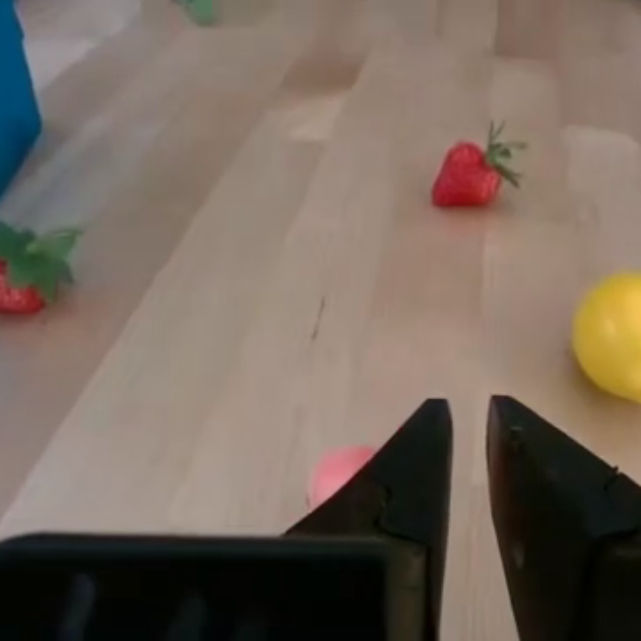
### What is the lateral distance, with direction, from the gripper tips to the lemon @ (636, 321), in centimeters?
right by 6.9

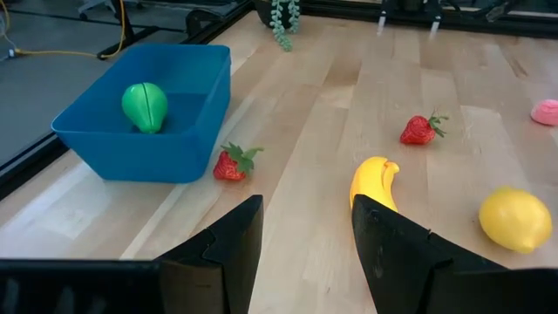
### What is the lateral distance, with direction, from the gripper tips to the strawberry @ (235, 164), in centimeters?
left by 5.3

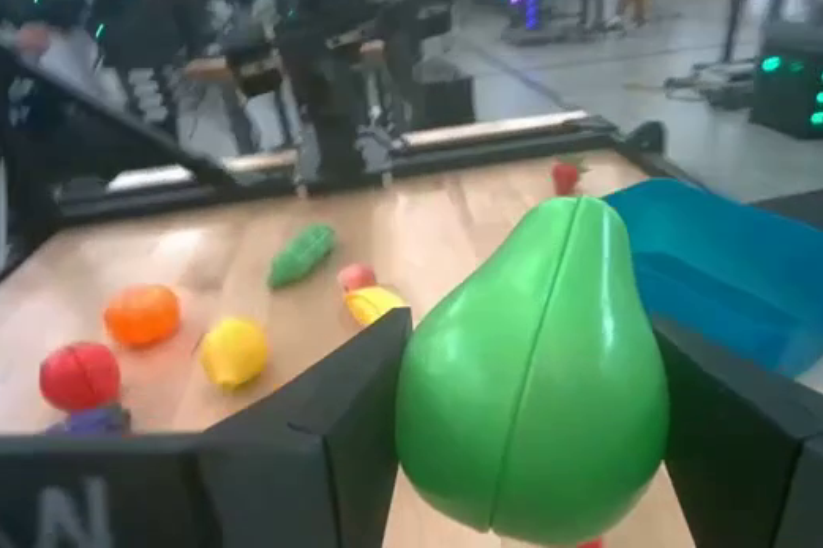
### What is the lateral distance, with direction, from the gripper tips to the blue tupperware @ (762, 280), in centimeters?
right by 21.4

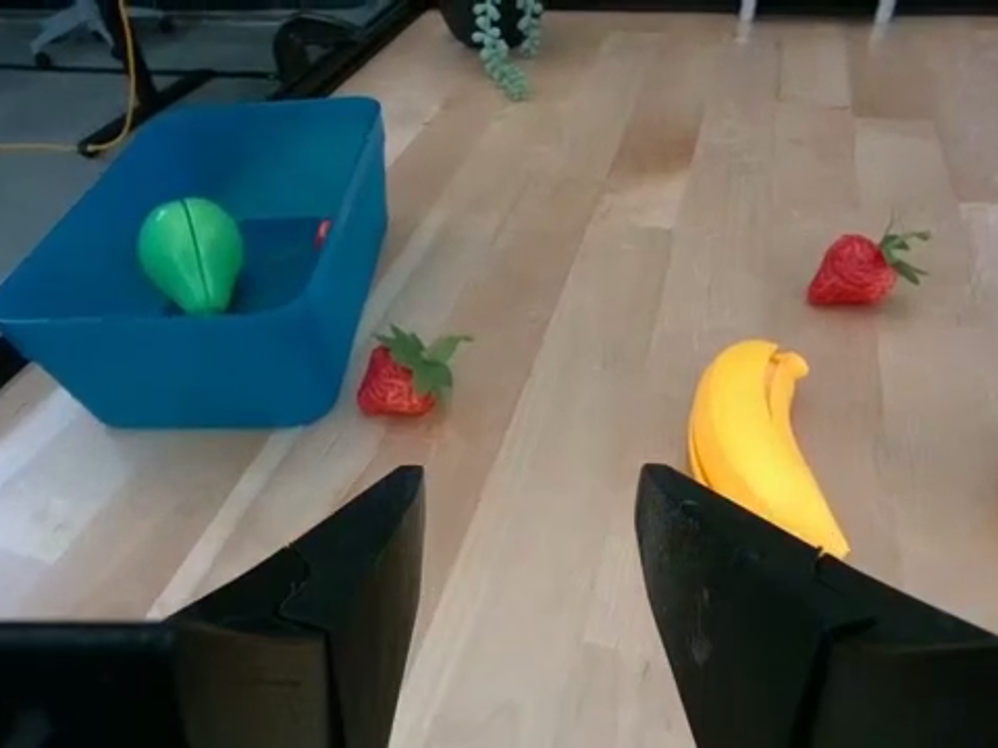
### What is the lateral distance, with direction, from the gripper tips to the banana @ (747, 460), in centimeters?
right by 7.6

